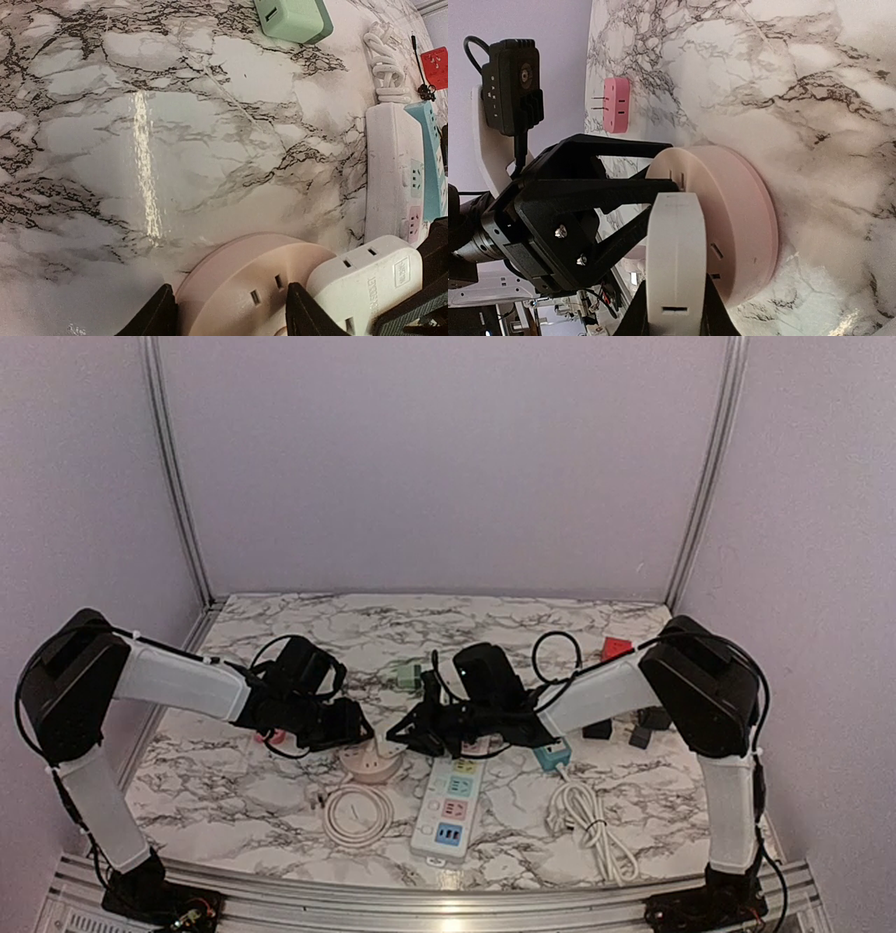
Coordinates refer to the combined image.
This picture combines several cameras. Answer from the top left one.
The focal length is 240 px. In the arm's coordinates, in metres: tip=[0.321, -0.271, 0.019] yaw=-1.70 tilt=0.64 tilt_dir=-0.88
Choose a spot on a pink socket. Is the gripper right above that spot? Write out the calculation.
Pink socket: pixel (244, 287)
Spot straight below the gripper: (230, 295)
Offset right in the image ≈ 0.001 m
Offset up in the image ≈ 0.008 m
Image right, in the arm's axes = (cos(yaw), sin(yaw)) = (cos(-1.70), sin(-1.70)) = (-0.129, -0.992)
Image up, in the arm's axes = (-sin(yaw), cos(yaw)) = (0.992, -0.129)
Move = offset right × image right + offset up × image up = 0.001 × (-0.129, -0.992) + 0.008 × (0.992, -0.129) = (0.008, -0.002) m
Target = tip + move = (0.321, -0.271) + (0.008, -0.002) = (0.329, -0.273) m
Distance to move = √(0.008² + (-0.002)²) = 0.008 m
Lined up (within 0.02 m)? 0.008 < 0.02, so yes
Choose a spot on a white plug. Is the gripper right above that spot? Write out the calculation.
White plug: pixel (364, 280)
Spot straight below the gripper: (230, 295)
Offset right in the image ≈ 0.041 m
Offset up in the image ≈ 0.008 m
Image right, in the arm's axes = (cos(yaw), sin(yaw)) = (cos(-1.70), sin(-1.70)) = (-0.129, -0.992)
Image up, in the arm's axes = (-sin(yaw), cos(yaw)) = (0.992, -0.129)
Move = offset right × image right + offset up × image up = 0.041 × (-0.129, -0.992) + 0.008 × (0.992, -0.129) = (0.003, -0.042) m
Target = tip + move = (0.321, -0.271) + (0.003, -0.042) = (0.324, -0.313) m
Distance to move = √(0.003² + (-0.042)²) = 0.042 m
Lined up (within 0.02 m)? 0.042 ≥ 0.02, so no
